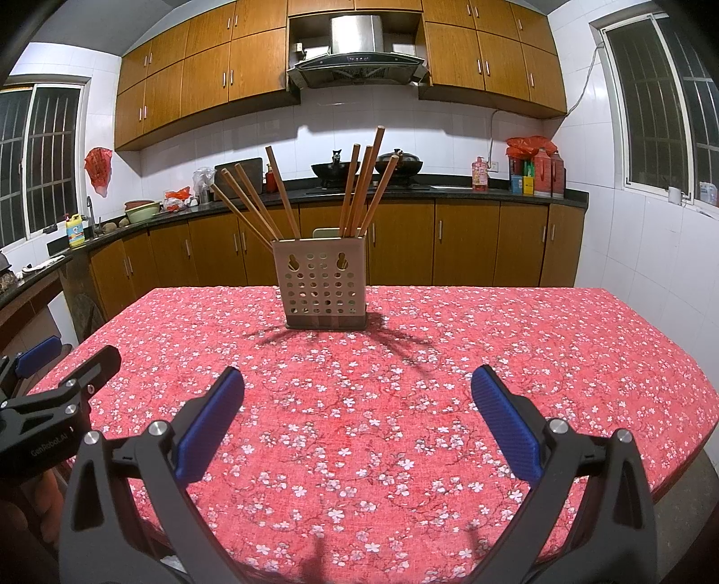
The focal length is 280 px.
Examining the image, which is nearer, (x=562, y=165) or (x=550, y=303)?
(x=550, y=303)

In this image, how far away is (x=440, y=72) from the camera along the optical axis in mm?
1288

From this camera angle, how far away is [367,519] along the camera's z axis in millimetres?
159

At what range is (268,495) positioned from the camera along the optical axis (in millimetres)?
175

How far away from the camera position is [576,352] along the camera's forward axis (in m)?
0.314

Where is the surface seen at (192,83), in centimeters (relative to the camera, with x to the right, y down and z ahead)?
(-118.1, -149.0, 125.7)

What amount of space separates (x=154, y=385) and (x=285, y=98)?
1.931 meters

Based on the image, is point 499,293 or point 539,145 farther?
point 539,145

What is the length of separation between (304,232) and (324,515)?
1.475 meters

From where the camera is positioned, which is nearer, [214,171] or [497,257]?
[497,257]

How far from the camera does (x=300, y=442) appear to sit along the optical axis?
0.231 meters

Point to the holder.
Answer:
(320,283)

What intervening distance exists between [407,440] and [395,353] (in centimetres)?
14.2

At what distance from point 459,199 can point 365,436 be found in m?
1.478

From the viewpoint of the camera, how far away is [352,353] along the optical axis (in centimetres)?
36.3

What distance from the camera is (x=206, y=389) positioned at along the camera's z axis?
29.2cm

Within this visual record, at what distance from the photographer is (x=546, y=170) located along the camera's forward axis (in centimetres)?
148.1

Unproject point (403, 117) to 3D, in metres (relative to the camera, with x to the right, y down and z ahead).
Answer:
(0.333, -1.296, 1.731)
